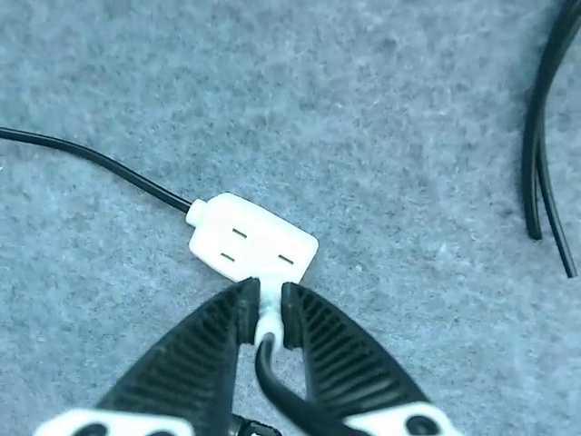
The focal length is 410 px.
Input: How far from the camera would you say the white rectangular outlet socket @ (252, 243) is (centimeters)?
Output: 17 cm.
Input: Could you tell me how far apart the white rectangular outlet socket @ (252, 243) and the thin black lead @ (91, 159) really are (centimeters)?
Output: 9 cm.
Input: How far off is point (21, 71) from the small white two-prong plug @ (266, 325) (centimeters)?
Output: 18 cm.
